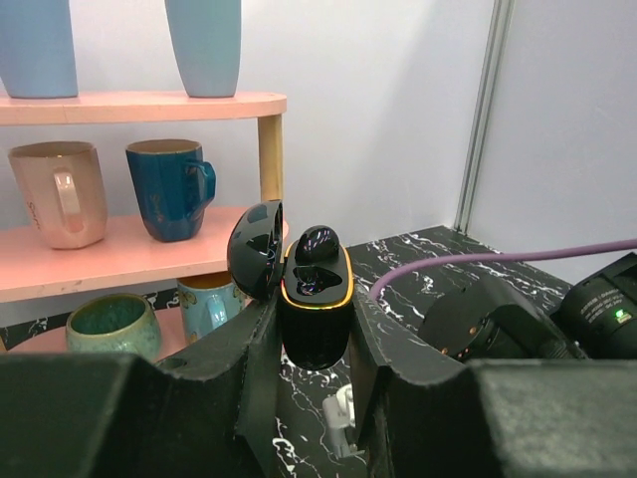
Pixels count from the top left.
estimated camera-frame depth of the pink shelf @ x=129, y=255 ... 44 cm
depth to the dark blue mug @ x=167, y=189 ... 43 cm
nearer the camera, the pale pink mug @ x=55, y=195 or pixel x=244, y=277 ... pixel x=244, y=277
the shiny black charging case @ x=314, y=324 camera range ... 11 cm
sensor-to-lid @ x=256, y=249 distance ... 11 cm
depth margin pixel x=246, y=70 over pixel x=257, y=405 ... 58 cm
